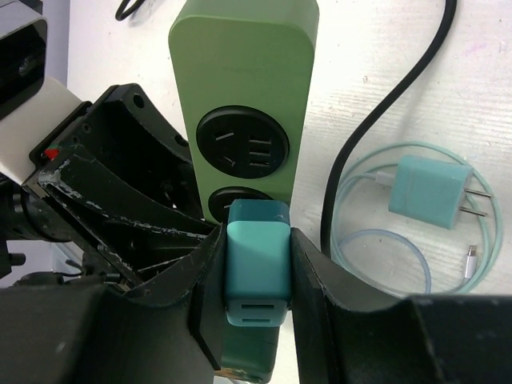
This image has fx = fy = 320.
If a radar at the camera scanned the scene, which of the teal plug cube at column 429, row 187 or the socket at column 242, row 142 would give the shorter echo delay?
The socket.
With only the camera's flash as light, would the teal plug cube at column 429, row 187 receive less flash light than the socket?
Yes.
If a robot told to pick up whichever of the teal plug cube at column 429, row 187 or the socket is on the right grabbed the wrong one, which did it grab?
The socket.
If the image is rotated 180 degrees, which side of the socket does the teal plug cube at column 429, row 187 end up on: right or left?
Left.
